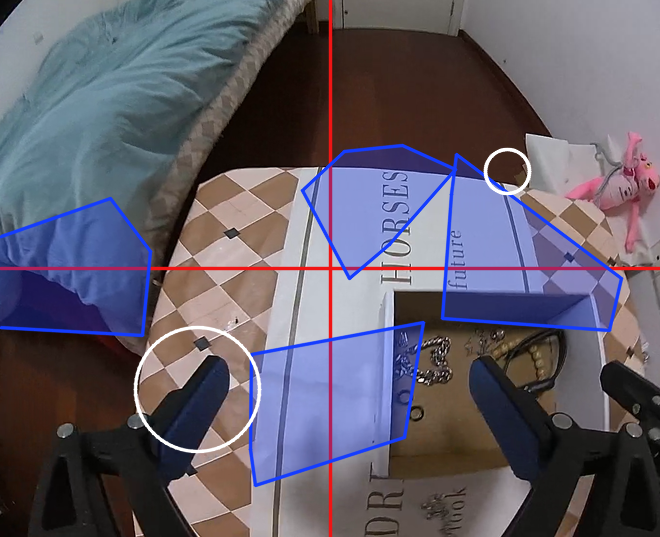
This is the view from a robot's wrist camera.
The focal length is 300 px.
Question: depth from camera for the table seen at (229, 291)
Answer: 0.272 m

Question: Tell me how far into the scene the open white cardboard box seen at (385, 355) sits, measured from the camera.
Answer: 0.170 m

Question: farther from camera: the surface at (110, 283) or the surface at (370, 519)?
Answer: the surface at (110, 283)

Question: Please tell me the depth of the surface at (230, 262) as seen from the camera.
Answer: 0.286 m

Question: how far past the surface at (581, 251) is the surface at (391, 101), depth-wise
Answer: 0.854 m

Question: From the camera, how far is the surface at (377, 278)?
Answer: 0.268 m

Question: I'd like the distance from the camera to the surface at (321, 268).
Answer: 0.277 m

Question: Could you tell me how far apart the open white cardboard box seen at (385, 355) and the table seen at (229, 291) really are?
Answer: 0.167 m

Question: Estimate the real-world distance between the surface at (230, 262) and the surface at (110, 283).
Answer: 0.138 m

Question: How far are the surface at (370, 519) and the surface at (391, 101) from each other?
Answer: 1.338 m

